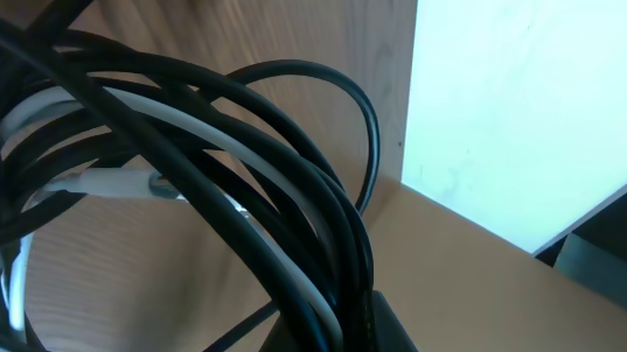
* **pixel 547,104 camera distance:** 47.5 cm.
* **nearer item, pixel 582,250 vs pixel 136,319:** Pixel 136,319.
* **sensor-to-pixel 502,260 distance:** 83.7 cm.
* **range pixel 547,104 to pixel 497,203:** 31.9 cm.
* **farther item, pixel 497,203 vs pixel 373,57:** Pixel 497,203.
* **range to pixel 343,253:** 8.9 cm.
